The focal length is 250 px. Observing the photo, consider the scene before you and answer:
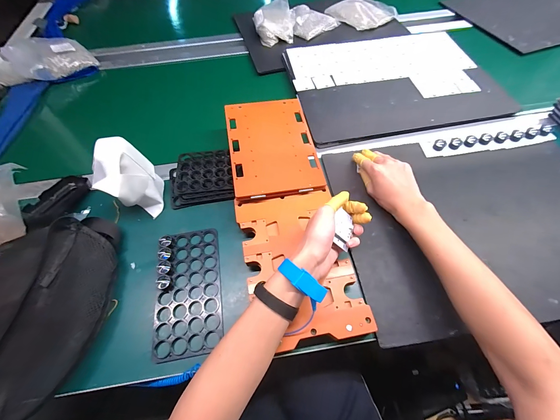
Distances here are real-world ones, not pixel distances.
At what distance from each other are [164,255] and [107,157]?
0.587 ft

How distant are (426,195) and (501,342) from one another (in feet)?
0.869

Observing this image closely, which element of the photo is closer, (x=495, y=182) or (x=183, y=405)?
(x=183, y=405)

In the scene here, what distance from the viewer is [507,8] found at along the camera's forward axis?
801 millimetres

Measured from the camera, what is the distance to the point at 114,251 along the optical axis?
0.428 metres

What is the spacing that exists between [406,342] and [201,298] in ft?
1.001

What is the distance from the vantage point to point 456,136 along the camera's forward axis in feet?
1.736

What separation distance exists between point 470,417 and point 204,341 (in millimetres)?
808

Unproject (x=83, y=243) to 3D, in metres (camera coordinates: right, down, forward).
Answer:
(-0.320, 0.054, 0.415)

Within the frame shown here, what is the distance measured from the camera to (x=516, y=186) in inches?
18.36

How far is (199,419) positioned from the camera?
265mm

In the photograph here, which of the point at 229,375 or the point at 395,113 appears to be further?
the point at 395,113

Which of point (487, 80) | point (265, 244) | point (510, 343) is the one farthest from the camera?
point (487, 80)

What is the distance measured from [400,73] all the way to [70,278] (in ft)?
2.674

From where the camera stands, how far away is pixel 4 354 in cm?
34.4

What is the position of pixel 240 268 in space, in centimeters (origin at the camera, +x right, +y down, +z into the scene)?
(-6.6, 9.7, 42.4)

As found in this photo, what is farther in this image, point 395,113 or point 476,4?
point 476,4

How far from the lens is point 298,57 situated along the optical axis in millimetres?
692

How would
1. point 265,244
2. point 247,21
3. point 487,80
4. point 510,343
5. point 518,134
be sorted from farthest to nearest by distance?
point 247,21 > point 487,80 > point 518,134 > point 265,244 > point 510,343

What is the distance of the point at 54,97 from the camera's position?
714 mm

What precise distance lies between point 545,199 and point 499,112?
246 mm

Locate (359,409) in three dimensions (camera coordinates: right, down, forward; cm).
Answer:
(13.1, 33.0, 42.0)

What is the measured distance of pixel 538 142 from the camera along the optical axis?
1.728 ft
